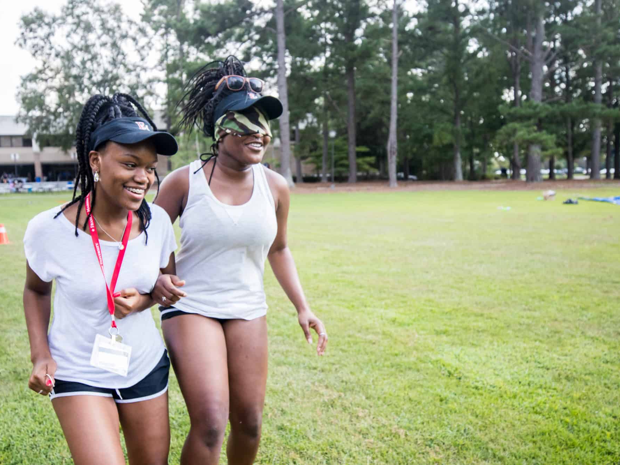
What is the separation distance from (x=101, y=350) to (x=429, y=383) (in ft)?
9.64

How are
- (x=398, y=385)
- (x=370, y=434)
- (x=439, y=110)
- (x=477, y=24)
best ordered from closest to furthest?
(x=370, y=434) → (x=398, y=385) → (x=477, y=24) → (x=439, y=110)

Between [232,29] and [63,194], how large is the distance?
17501mm

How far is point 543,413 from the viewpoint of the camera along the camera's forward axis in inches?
153

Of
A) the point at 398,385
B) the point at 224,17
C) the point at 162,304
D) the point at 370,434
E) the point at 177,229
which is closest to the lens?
the point at 162,304

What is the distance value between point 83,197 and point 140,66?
49003 millimetres

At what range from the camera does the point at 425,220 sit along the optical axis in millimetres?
16101

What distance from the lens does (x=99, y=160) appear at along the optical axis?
233 centimetres

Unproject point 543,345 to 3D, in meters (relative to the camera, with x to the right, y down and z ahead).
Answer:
(2.25, 1.09, 5.25)

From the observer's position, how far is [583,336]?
5477 millimetres

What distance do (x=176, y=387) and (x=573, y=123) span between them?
154ft

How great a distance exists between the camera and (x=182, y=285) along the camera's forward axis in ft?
8.25

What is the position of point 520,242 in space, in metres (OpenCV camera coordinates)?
(4.42, 0.21, 11.45)

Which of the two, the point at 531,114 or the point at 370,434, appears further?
the point at 531,114

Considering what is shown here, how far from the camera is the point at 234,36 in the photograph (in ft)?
109

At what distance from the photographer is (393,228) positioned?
565 inches

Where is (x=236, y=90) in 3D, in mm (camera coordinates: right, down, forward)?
(-408, -793, 2993)

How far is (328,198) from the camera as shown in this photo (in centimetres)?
2834

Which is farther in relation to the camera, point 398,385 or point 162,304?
point 398,385

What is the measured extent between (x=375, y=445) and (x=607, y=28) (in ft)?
123

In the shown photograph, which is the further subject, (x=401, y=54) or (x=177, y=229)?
(x=401, y=54)

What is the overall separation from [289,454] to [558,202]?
2133 centimetres

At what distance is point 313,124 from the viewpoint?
52490 mm
